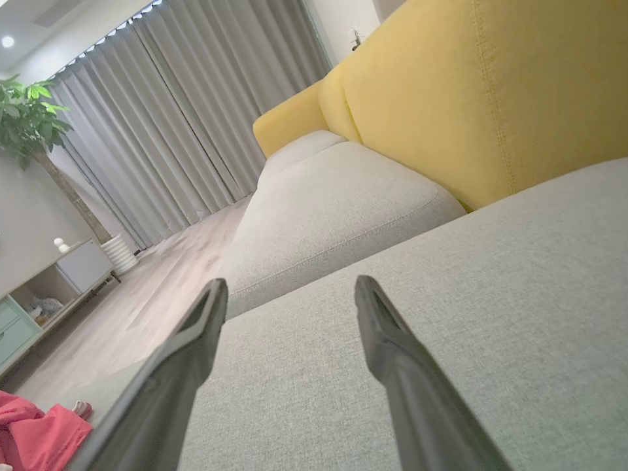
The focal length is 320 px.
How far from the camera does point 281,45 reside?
329.7 centimetres

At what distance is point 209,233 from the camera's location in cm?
289.1

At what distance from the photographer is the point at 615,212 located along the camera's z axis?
31.1cm

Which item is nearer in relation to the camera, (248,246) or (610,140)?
(610,140)

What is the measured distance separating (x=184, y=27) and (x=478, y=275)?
3805 mm

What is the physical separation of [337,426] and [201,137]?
12.177 feet

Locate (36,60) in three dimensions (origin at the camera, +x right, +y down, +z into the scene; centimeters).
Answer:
(-280.1, -178.4, 307.9)

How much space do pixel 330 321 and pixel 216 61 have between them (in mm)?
3619

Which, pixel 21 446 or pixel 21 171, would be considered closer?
pixel 21 446

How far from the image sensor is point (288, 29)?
3.256 meters

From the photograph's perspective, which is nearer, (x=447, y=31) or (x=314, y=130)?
(x=447, y=31)

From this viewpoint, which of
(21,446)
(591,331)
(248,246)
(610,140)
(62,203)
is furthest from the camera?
(62,203)

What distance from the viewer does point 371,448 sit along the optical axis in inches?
7.84

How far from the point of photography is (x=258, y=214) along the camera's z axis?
100.7cm

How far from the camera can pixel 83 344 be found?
1827mm

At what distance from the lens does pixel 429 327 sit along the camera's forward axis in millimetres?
272

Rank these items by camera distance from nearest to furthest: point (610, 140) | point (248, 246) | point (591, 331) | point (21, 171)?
point (591, 331) → point (610, 140) → point (248, 246) → point (21, 171)

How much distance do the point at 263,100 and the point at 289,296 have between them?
11.059ft

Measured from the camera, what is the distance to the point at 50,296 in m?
2.337

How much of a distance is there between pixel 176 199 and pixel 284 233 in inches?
132.14

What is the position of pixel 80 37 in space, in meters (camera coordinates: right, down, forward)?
(-2.283, -1.951, 3.058)

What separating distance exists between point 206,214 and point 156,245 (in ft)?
2.268

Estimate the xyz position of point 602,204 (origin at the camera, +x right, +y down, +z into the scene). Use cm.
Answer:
(28.1, -3.0, 33.2)
